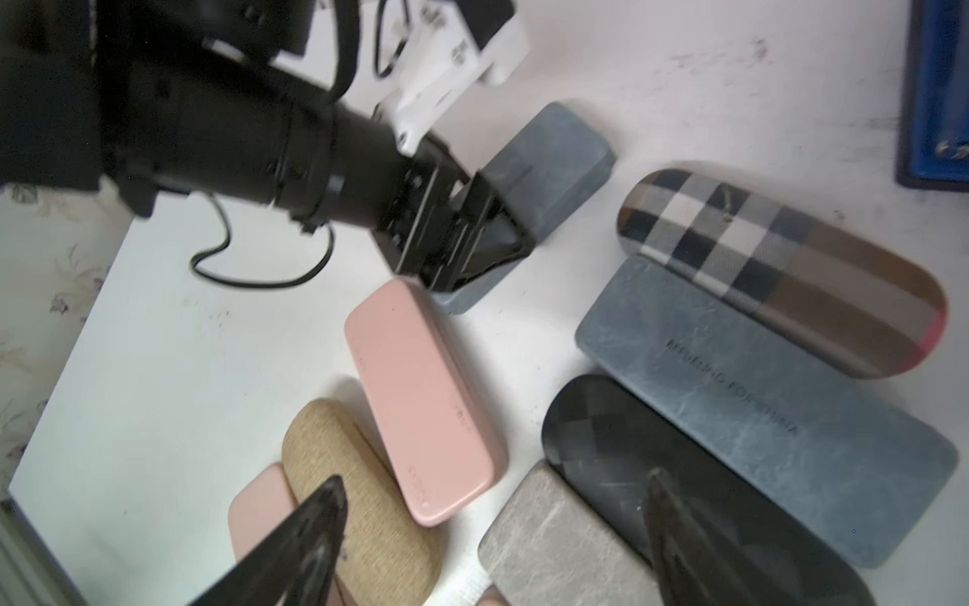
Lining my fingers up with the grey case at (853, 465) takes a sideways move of 7 in to the right.
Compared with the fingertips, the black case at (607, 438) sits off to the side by 3 in to the right.
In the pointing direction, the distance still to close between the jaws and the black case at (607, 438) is 3 in.
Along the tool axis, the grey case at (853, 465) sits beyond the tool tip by 2 in.
